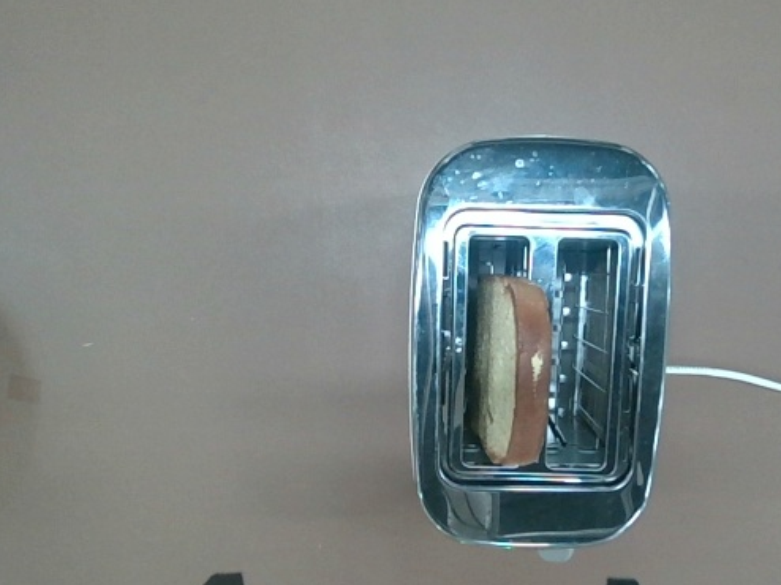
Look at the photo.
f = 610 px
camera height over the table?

54.4cm.

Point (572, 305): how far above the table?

9.5cm.

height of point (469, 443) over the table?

16.3cm.

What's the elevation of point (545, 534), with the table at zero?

18.1cm.

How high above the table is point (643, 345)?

18.1cm.

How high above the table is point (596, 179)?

18.5cm.

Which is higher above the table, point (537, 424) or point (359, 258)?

Point (537, 424).

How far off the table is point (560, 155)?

18.3cm.

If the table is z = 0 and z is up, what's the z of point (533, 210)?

18.5cm.

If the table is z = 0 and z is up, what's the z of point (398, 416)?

0.0cm.

